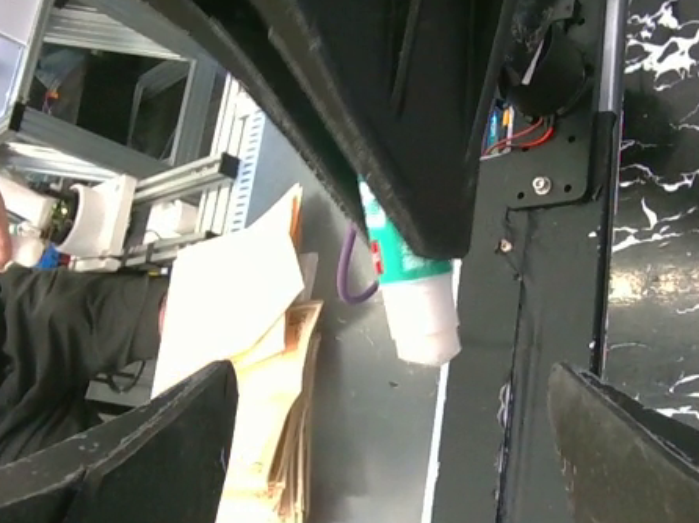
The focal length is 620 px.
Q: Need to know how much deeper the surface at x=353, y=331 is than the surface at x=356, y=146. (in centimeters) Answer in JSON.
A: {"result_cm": 44.3}
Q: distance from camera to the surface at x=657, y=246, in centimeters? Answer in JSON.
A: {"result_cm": 39.5}
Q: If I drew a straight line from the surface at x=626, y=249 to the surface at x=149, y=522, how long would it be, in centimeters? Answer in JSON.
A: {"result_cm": 38.8}
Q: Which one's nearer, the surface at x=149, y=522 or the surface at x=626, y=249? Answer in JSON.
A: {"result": "surface at x=149, y=522"}
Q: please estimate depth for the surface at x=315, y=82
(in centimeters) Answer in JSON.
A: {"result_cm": 13.7}
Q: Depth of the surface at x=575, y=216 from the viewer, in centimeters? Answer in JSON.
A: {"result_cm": 44.3}
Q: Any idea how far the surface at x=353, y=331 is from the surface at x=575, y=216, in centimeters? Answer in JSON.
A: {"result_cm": 23.6}
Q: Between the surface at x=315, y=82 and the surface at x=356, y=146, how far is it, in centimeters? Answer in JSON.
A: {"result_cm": 1.6}
